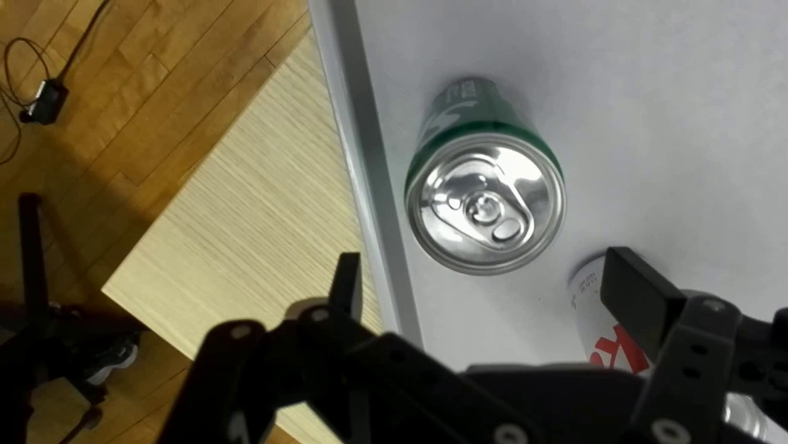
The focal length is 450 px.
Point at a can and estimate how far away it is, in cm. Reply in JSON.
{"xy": [485, 195], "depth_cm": 14.8}
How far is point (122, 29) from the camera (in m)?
1.040
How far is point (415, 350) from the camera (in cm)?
9.1
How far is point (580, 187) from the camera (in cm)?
25.1
